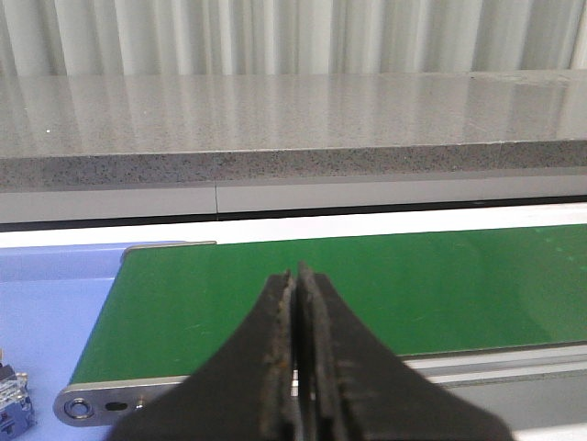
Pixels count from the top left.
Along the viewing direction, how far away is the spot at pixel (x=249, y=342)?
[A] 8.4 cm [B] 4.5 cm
[A] 8.4 cm
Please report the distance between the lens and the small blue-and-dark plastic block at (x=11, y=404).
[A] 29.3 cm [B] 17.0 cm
[A] 29.3 cm
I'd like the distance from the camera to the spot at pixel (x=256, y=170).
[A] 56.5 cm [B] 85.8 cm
[A] 56.5 cm
